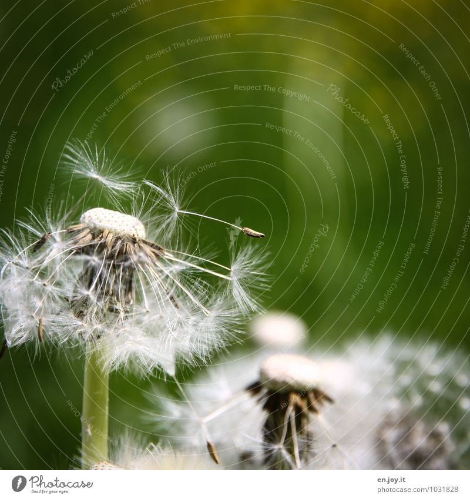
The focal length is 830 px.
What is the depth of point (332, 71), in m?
0.203
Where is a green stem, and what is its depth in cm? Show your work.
Location: (94, 410)
Opposite edges: (93, 463), (96, 349)
Size in the image = √((96 - 93)² + (463 - 349)²) = 114 px
Actual size ≈ 2.0 cm
Depth = focal length · actual size / size in the image = 830 · 2.0 / 114 = 14.6 cm
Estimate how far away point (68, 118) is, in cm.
19.0
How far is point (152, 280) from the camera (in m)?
0.157
